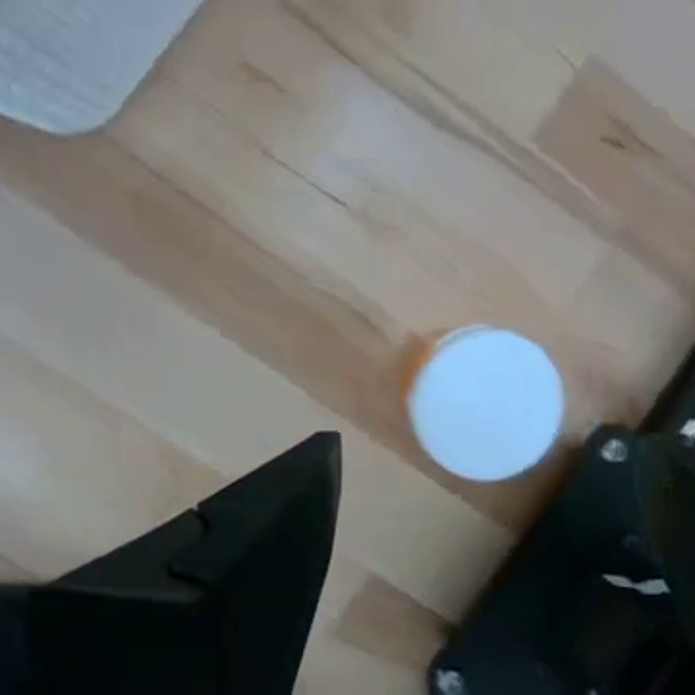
Prompt: Let me know the depth of the white cap. Give it in cm.
Response: 18.6

Prompt: How wide is the white cap from the gripper's point of view? Give it in cm.
Response: 4.6

